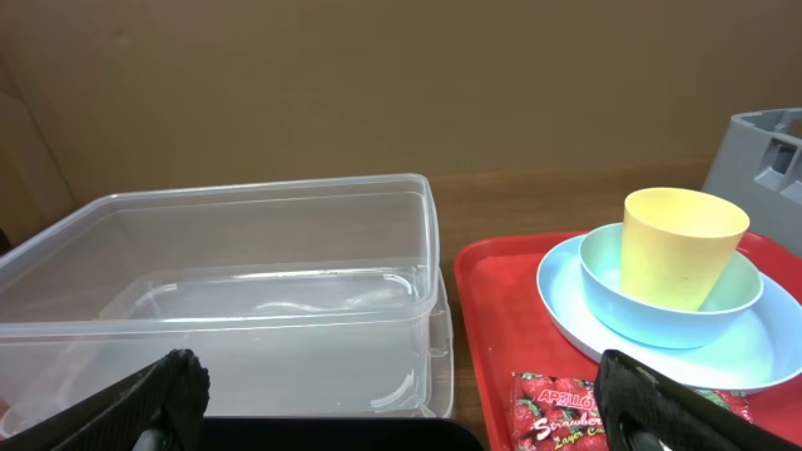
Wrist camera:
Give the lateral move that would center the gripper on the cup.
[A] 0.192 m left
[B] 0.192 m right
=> B
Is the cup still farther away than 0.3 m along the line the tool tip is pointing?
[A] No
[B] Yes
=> A
